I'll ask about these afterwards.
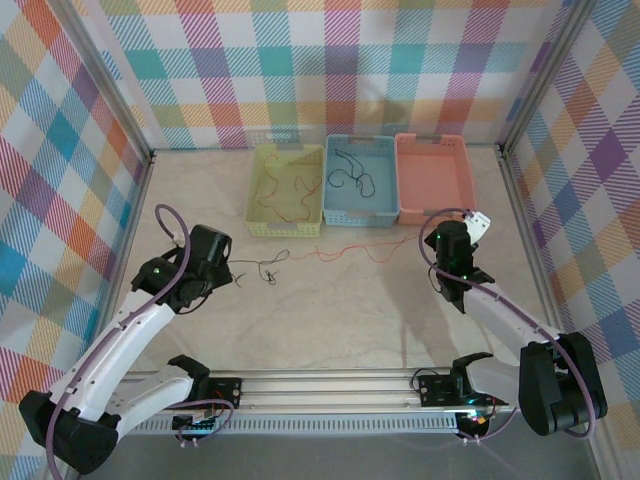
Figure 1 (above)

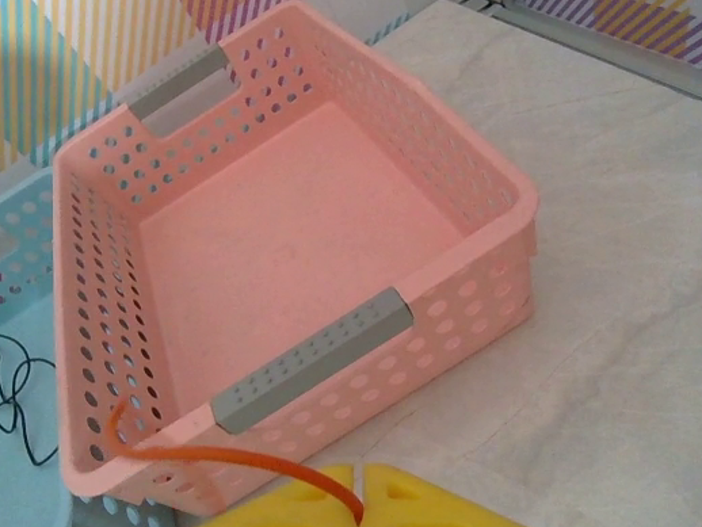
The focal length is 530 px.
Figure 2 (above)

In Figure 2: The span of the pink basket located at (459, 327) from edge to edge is 8 inches.
